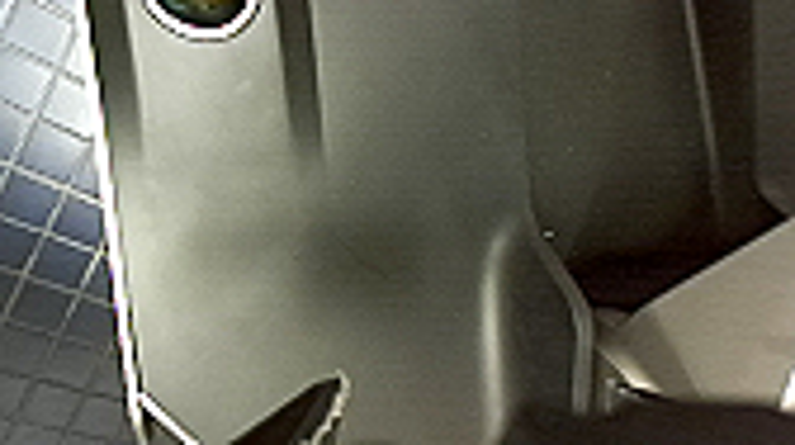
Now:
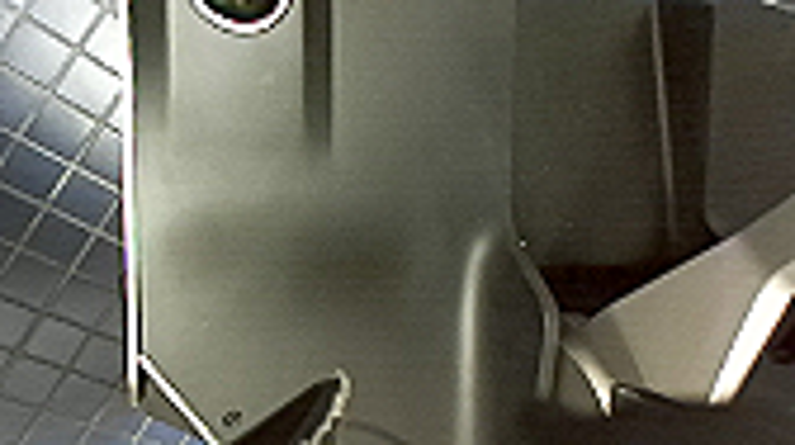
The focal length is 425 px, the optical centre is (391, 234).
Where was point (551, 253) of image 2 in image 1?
[579, 243]
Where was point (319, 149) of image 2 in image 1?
[309, 153]
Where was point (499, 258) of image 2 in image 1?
[519, 252]
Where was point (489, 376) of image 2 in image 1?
[519, 384]
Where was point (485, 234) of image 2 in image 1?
[502, 227]
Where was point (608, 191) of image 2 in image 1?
[640, 167]
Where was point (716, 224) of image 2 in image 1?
[774, 195]
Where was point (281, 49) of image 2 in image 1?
[255, 53]
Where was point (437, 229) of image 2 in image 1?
[448, 230]
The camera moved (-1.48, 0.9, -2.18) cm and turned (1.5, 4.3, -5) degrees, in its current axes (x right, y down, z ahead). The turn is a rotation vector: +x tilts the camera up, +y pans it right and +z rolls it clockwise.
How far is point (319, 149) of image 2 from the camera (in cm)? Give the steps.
Match in image 1: (309, 153)
Lens distortion: small
Without the rotation = (309, 153) rotated by (-1.5, -4.3, 5) degrees = (283, 155)
Disparity in x = 283 - 319 = -36 px
Pixels from centre = 283 - 391 = -108 px
Depth = (focal length * move right - pixels from centre * move ahead) / disparity = (425 * (-1.48) - (-108) * (-2.18)) / (-36) = (-629 - 235.44) / (-36) = -864.44 / (-36) = 24.0 cm
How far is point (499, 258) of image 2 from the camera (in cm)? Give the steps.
Match in image 1: (519, 252)
Lens distortion: small
Without the rotation = (519, 252) rotated by (-1.5, -4.3, 5) degrees = (483, 272)
Disparity in x = 483 - 499 = -16 px
Pixels from centre = 483 - 391 = 92 px
Depth = (focal length * move right - pixels from centre * move ahead) / disparity = (425 * (-1.48) - 92 * (-2.18)) / (-16) = (-629 - (-200.56)) / (-16) = -428.44 / (-16) = 26.8 cm
